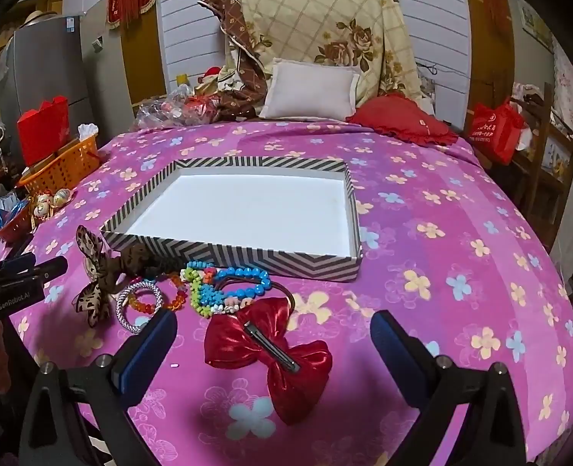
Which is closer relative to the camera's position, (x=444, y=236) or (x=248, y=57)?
(x=444, y=236)

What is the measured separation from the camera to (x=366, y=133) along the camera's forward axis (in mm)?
648

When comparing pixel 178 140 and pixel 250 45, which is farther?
pixel 250 45

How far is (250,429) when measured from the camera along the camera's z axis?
0.402 ft

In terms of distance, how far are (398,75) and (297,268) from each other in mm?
1055

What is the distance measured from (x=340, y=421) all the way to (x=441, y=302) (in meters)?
0.157

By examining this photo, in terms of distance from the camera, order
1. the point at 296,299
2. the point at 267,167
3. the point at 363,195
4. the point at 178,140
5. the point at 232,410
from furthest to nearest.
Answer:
1. the point at 178,140
2. the point at 267,167
3. the point at 363,195
4. the point at 296,299
5. the point at 232,410

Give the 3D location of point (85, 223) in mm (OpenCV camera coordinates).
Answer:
(-387, -23, 328)

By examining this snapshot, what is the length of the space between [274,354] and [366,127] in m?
0.728

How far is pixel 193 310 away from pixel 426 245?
0.286 m

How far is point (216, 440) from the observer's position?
0.113 meters

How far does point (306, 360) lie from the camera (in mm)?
155

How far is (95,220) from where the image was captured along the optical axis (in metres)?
0.336

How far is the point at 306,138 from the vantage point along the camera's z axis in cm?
58.8

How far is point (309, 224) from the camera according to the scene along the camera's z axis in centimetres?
30.1

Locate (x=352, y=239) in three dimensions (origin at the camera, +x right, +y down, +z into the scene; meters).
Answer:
(0.076, 0.007, 0.265)

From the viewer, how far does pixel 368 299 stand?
212 mm
